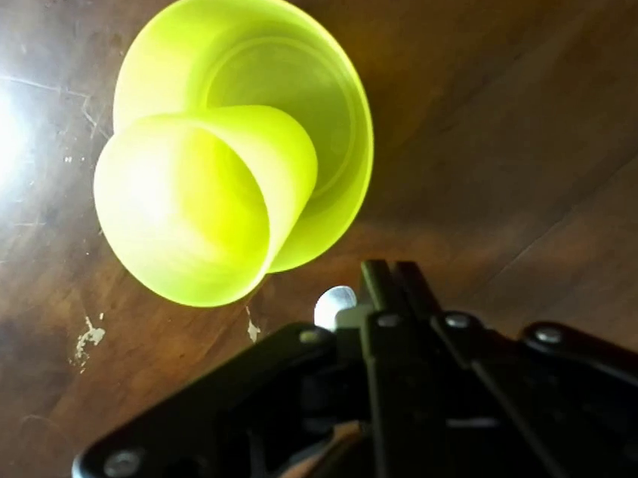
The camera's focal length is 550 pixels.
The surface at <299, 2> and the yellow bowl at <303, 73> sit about 3.1 cm from each other.
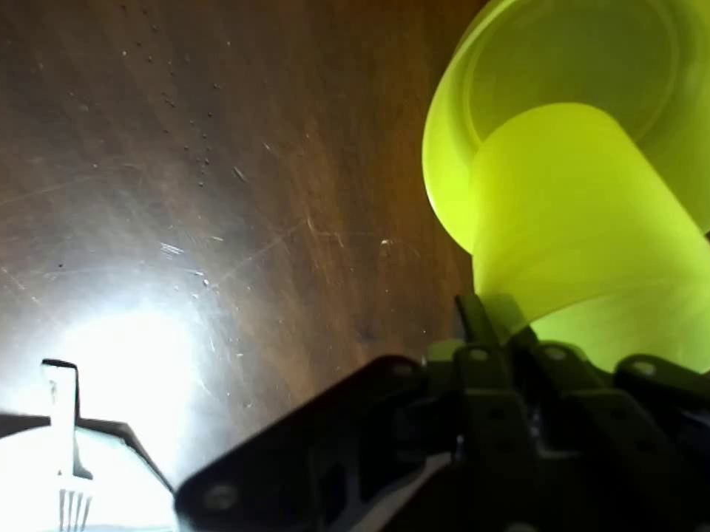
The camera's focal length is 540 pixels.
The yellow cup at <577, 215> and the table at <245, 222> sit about 16.3 cm from each other.
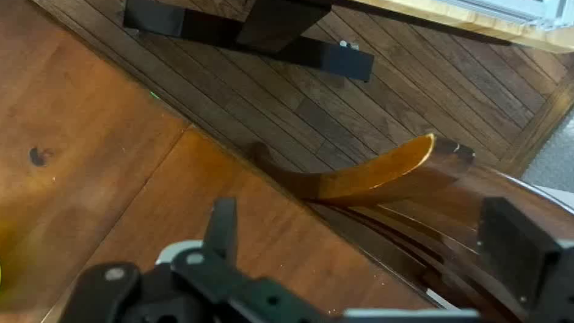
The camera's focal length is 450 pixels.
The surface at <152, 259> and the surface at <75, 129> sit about 15.3 cm from each other.
